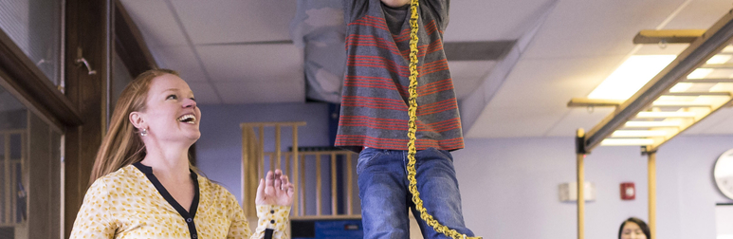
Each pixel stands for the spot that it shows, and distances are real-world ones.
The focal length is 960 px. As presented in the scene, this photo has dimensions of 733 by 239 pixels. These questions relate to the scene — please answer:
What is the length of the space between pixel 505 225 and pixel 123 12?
449cm

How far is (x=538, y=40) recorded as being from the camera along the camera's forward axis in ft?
18.0

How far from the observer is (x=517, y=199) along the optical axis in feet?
27.7

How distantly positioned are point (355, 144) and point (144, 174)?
597mm

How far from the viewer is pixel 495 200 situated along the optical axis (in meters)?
8.41

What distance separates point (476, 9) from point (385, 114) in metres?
2.53

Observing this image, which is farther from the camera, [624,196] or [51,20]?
[624,196]

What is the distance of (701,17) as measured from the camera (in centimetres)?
519

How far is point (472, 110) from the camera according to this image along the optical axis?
7.57 meters

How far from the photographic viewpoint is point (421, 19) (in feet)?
9.22

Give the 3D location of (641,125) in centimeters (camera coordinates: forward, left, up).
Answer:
(605, -170, -4)

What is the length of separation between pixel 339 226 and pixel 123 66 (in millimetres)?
2418

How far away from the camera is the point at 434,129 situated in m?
2.67

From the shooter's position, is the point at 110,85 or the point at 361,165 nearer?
the point at 361,165

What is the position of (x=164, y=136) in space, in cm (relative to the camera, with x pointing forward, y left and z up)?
(247, 52, -4)

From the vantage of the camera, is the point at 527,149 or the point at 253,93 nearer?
the point at 253,93

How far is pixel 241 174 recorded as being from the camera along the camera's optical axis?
24.6ft

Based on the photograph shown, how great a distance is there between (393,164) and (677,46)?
12.3 feet

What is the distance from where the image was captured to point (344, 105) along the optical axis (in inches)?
106

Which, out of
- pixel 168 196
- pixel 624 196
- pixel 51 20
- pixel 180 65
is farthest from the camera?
pixel 624 196

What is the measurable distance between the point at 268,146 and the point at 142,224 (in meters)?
5.20

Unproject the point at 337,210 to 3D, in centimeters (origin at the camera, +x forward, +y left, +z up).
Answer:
(740, 23, -69)

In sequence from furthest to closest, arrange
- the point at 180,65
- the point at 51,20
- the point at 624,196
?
the point at 624,196, the point at 180,65, the point at 51,20
